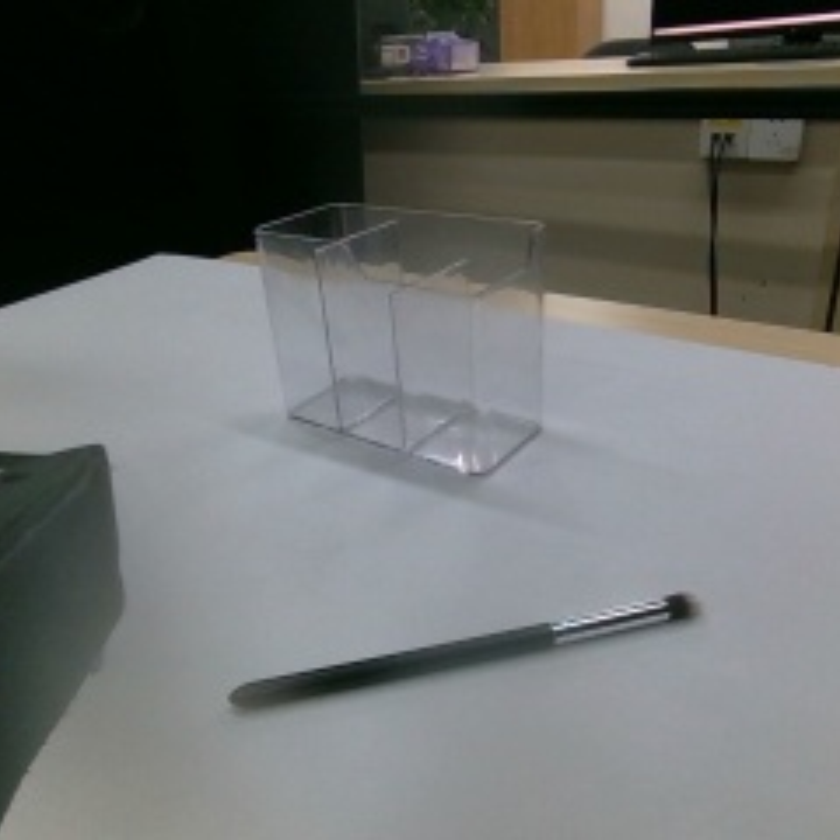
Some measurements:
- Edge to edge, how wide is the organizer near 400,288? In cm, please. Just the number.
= 13.3
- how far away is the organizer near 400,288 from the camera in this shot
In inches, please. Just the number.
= 12.5
